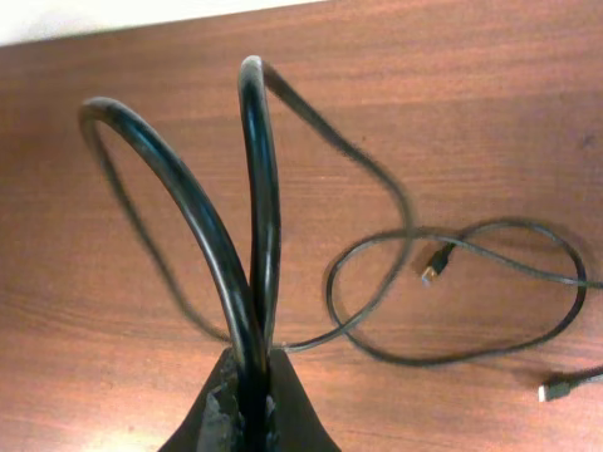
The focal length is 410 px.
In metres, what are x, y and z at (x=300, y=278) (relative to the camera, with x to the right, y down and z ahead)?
(-0.002, 0.054, 0.427)

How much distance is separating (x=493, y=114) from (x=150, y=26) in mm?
451

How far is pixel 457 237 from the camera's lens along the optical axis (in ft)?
1.344

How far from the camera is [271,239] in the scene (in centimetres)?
8.6

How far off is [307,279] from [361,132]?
171 mm

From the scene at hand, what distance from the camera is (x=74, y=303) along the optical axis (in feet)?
1.536

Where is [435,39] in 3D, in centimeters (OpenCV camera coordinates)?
(14.7, -20.6, 46.4)

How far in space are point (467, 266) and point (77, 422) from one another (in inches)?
17.68

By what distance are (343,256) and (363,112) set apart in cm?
16.3

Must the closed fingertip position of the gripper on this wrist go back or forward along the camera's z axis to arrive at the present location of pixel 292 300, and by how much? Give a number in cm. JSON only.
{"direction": "forward", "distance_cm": 32.9}

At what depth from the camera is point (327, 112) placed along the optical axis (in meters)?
0.467

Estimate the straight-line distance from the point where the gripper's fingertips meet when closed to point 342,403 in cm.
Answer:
33.0

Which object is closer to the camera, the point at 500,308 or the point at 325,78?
the point at 500,308

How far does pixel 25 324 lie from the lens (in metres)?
0.473

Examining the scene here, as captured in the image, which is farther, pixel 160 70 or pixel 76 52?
pixel 76 52

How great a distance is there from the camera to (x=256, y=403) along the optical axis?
7.7 cm

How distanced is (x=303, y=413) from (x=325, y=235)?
370 millimetres

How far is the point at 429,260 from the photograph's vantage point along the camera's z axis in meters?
0.408

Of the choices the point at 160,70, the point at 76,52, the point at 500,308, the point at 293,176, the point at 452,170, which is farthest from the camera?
the point at 76,52

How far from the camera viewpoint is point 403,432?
1.241 ft

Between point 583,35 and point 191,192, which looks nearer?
point 191,192

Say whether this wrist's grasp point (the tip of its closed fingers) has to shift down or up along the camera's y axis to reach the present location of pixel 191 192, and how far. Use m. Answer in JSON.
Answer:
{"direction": "up", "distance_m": 0.040}

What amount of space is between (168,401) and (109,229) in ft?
0.706

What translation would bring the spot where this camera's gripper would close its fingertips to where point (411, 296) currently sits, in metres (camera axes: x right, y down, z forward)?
(0.115, 0.035, 0.310)

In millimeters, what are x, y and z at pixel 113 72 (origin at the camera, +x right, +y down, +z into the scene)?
(-260, -213, 540)

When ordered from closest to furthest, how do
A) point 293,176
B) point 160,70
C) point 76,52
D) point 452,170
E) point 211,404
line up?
point 211,404
point 452,170
point 293,176
point 160,70
point 76,52

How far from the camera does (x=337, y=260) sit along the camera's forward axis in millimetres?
425
